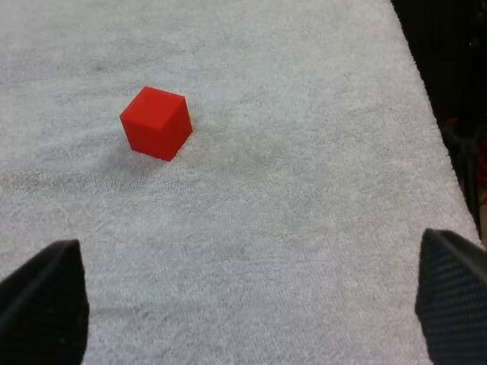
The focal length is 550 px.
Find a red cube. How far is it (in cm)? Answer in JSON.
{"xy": [156, 122], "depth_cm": 42.2}
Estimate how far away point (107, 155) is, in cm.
45.7
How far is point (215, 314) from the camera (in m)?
0.352
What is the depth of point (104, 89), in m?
0.515
